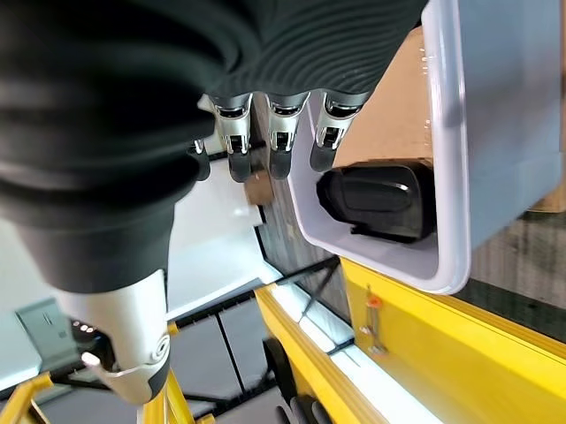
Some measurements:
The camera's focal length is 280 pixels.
range to the spot at x=122, y=317 - 7.1 centimetres
further back: the spot at x=343, y=17 or the spot at x=418, y=200 - the spot at x=418, y=200
range to the spot at x=317, y=199 - 61.8 centimetres
camera range to the spot at x=187, y=325 - 93.6 centimetres
range the spot at x=378, y=68 to the spot at x=174, y=18 - 6.3 centimetres
range the spot at x=343, y=17 to the spot at x=187, y=325 - 99.7 centimetres
dist the spot at x=122, y=317 to the spot at x=317, y=199 - 57.1 centimetres
the spot at x=378, y=68 distance to camera - 8.5 centimetres
